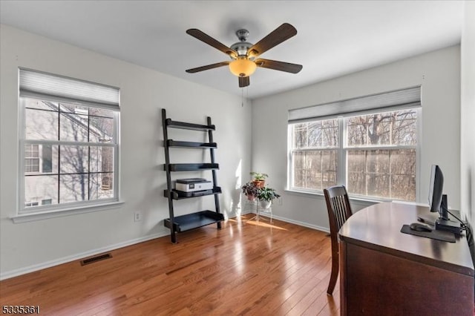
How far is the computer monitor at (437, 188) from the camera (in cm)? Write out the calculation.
Edges: (438, 165), (434, 212)
Actual size ≈ 28.0 cm
Size in the image = √((438 - 434)² + (212 - 165)²) = 47 px
Focal length ≈ 220 px
Distance from the camera = focal length × actual size / size in the image = 220 × 28.0 / 47 = 131.1 cm
